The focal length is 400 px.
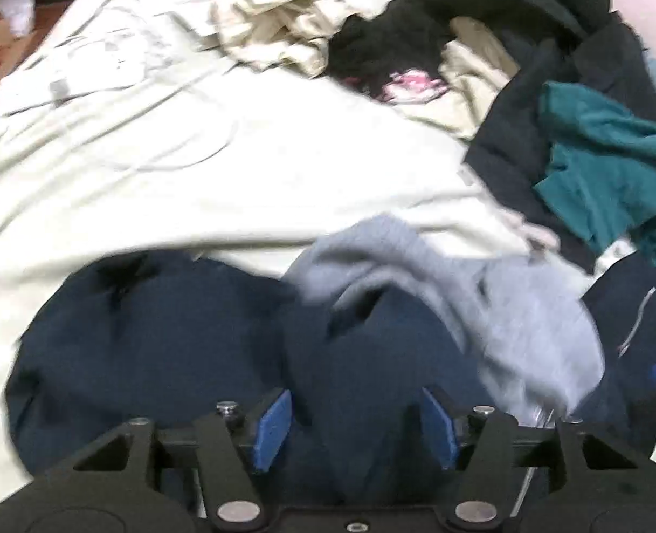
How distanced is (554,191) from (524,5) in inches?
12.49

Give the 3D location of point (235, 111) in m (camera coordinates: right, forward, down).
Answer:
(-0.123, 0.495, -0.204)

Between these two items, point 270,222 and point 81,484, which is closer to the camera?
point 81,484

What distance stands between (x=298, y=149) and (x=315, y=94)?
5.05 inches

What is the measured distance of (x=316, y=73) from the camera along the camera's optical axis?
0.575 meters

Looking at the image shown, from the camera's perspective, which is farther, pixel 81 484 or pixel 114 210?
pixel 114 210

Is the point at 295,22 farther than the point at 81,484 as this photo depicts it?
Yes

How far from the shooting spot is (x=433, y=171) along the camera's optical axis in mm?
536

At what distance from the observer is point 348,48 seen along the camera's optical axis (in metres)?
0.551

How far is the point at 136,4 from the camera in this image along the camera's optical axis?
1.924ft

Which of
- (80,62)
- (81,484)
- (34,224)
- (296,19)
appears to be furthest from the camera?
(296,19)

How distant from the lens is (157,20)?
56.8 centimetres

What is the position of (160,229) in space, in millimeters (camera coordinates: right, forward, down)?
(-165, 374, -39)

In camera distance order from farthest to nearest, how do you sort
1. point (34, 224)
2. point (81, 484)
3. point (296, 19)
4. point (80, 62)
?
point (296, 19)
point (80, 62)
point (34, 224)
point (81, 484)

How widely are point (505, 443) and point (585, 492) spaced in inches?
0.87

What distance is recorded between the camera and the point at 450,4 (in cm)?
58.4

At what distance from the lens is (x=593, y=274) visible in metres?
0.527

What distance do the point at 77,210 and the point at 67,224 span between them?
0.067 feet

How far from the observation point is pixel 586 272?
52.5cm

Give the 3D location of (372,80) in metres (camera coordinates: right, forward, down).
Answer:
(0.064, 0.574, -0.288)

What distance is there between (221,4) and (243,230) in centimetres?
38.1

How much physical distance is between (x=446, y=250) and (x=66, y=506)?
0.455m

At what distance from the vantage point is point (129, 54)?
1.524 feet
